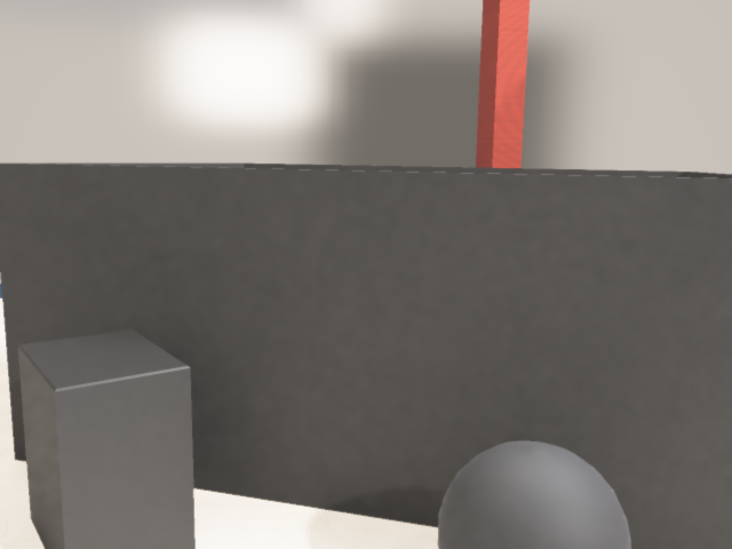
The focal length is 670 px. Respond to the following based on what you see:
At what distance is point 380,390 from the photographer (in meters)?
0.32

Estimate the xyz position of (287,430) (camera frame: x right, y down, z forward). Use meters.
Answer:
(-0.040, 0.079, 0.338)

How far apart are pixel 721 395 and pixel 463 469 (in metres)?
0.12

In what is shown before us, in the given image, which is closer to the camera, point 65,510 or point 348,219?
point 65,510

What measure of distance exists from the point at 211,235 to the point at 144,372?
0.277 ft

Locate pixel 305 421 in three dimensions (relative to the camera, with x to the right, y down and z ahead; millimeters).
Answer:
(-30, 73, 335)

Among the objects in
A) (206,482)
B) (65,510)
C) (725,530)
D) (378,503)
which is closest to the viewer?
(65,510)

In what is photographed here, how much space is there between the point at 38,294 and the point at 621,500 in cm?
31.3

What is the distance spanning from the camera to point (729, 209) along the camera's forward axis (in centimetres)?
26.9

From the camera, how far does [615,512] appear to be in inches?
9.24

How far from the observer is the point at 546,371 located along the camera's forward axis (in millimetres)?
299

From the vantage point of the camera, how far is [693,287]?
0.28 metres

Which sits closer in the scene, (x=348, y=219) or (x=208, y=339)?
(x=348, y=219)

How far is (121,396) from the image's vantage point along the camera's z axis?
0.27m

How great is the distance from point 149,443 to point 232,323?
0.08 metres

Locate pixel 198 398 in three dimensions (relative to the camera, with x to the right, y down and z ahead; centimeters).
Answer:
(-8.7, 6.5, 34.9)

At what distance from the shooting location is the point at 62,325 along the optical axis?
1.198 ft

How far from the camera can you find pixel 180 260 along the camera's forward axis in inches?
13.36

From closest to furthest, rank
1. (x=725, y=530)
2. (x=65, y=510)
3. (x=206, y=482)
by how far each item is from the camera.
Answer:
(x=65, y=510)
(x=725, y=530)
(x=206, y=482)

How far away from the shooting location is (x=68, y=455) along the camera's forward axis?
0.26 meters

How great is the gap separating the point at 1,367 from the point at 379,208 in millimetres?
411

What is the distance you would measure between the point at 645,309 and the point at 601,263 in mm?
27
